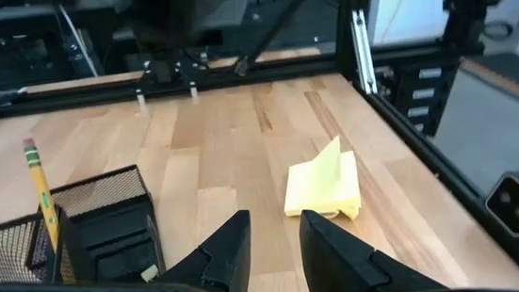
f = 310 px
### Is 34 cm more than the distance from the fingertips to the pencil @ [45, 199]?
yes

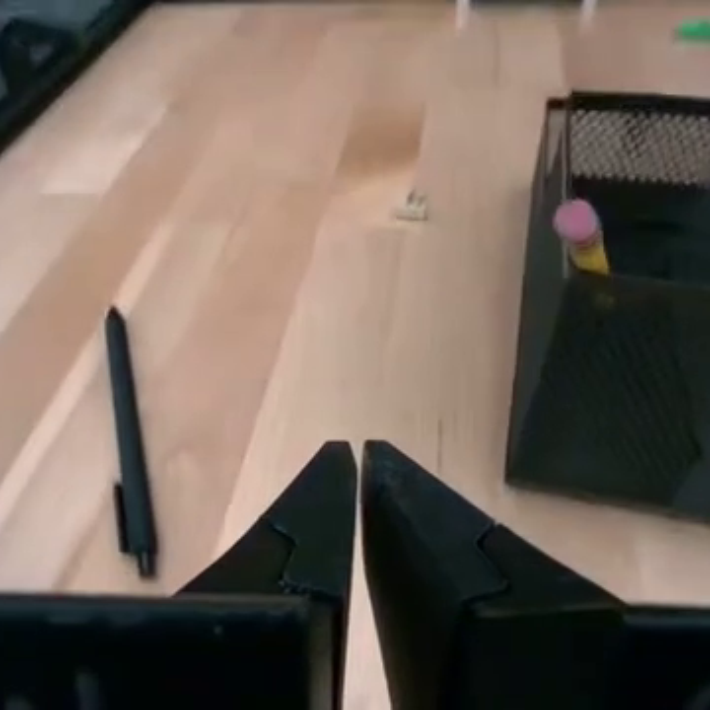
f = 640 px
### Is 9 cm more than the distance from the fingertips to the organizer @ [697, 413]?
no

